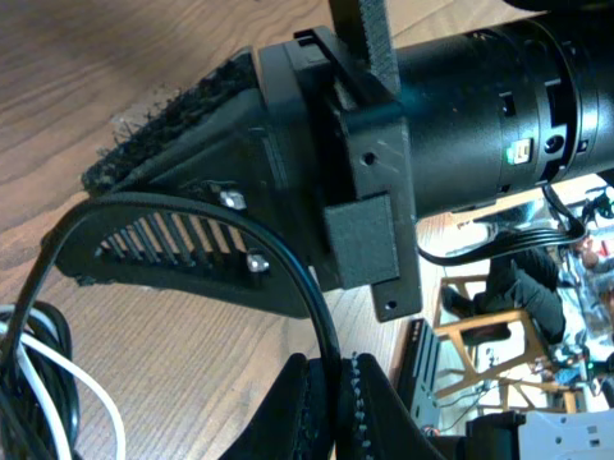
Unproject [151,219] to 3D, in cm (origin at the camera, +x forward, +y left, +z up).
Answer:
(11.9, 4.3, 0.3)

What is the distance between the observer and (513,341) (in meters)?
1.845

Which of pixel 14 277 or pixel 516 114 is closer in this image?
pixel 516 114

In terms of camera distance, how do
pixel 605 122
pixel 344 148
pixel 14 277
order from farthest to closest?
pixel 14 277, pixel 605 122, pixel 344 148

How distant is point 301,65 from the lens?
0.377 ft

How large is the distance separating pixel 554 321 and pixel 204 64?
1.802 meters

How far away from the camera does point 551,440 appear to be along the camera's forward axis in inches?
13.57

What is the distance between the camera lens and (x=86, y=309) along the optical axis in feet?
0.895

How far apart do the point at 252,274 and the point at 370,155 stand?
0.162ft

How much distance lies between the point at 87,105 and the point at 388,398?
323mm

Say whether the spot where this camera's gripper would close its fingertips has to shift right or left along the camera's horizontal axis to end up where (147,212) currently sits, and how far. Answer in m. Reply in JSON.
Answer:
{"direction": "left", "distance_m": 0.048}

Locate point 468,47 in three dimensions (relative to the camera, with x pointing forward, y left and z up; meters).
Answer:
(0.119, -0.048, 0.054)

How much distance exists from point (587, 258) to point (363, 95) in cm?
219.4

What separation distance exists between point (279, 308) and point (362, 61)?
0.237 ft

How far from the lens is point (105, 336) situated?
0.908ft

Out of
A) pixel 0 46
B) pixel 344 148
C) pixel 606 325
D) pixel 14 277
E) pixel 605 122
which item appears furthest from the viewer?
pixel 606 325

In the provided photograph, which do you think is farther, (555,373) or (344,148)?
(555,373)

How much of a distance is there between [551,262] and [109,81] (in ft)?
6.615

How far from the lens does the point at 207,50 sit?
43.5 cm

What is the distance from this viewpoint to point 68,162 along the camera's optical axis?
0.291 meters

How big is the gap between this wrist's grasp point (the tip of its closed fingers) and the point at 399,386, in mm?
479

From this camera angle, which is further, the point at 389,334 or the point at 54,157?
the point at 389,334

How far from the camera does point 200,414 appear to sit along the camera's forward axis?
0.311m

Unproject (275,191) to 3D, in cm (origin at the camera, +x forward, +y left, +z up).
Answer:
(10.8, 0.8, 1.0)

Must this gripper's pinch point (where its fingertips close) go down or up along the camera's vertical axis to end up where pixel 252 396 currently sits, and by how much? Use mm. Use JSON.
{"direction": "down", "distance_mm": 107}

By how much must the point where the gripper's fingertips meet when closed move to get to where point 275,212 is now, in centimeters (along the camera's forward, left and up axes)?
(1.7, 1.3, 3.8)

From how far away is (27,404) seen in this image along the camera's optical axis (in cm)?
18.2
